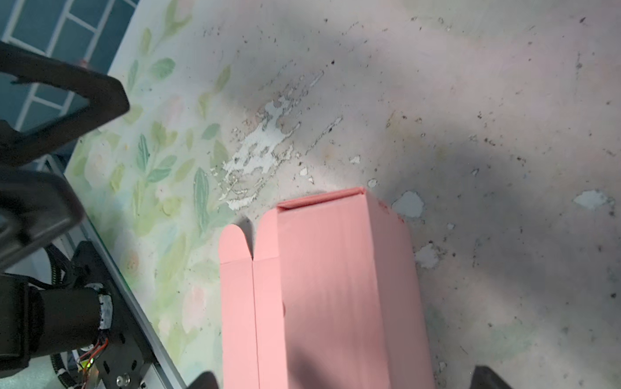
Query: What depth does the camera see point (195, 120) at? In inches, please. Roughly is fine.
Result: about 14 in
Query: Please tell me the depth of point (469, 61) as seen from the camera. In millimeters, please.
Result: about 200 mm
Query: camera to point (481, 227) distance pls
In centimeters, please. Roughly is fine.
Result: about 18 cm
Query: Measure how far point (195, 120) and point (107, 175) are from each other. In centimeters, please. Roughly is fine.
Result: about 18 cm
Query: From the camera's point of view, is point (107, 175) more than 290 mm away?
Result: yes
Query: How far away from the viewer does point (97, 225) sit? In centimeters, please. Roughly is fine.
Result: about 43 cm
